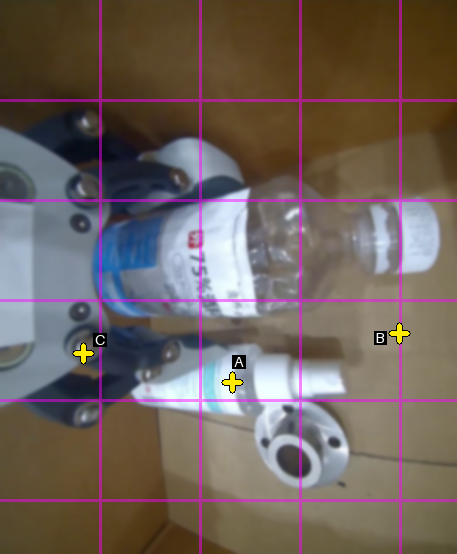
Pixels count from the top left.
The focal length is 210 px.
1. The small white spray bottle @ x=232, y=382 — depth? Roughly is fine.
13 cm
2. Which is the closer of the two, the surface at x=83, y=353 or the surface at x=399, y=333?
the surface at x=83, y=353
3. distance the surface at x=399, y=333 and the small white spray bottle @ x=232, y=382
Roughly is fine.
11 cm
